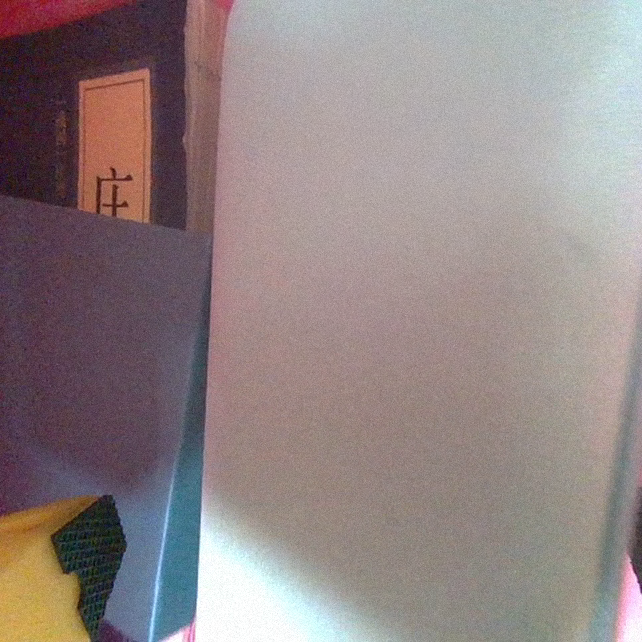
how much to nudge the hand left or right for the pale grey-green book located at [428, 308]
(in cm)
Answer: Right by 0.9 centimetres.
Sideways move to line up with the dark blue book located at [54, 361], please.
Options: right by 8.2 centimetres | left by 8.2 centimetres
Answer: left by 8.2 centimetres
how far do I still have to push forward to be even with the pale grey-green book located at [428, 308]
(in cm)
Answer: 0.9 centimetres.
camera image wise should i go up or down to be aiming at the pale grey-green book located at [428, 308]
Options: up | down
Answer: up
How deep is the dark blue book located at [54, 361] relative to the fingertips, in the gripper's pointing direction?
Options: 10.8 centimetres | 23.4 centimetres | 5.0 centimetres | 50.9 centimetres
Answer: 5.0 centimetres
